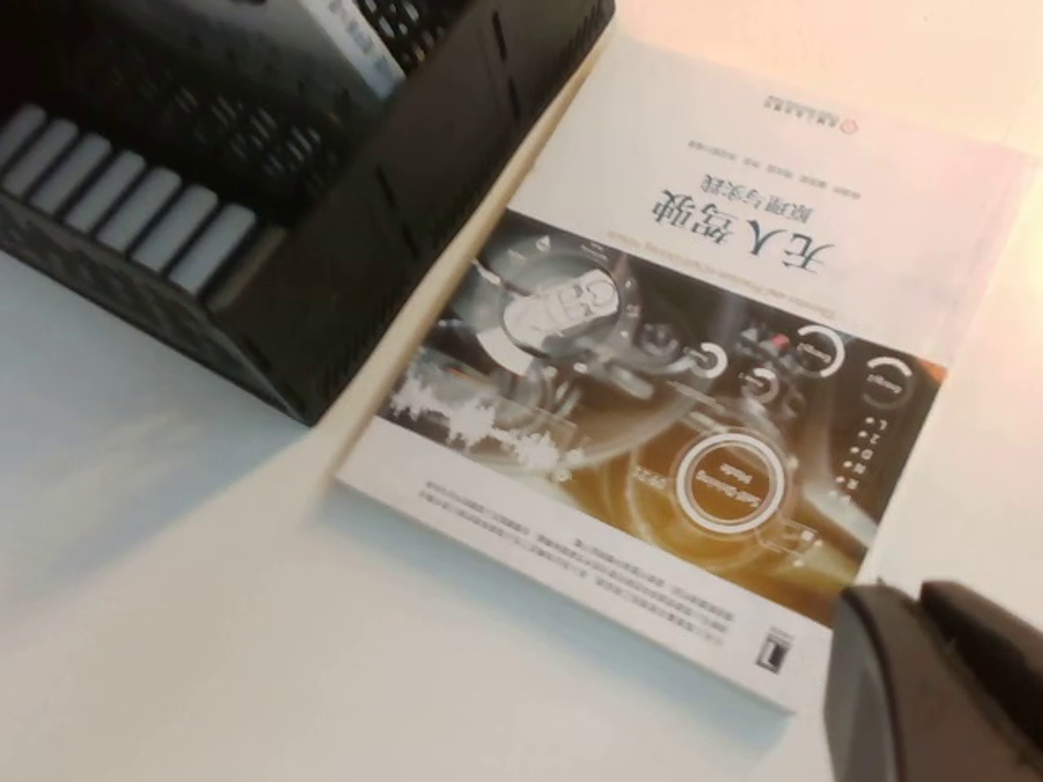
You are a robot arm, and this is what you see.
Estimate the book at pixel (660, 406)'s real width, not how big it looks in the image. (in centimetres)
18.3 centimeters
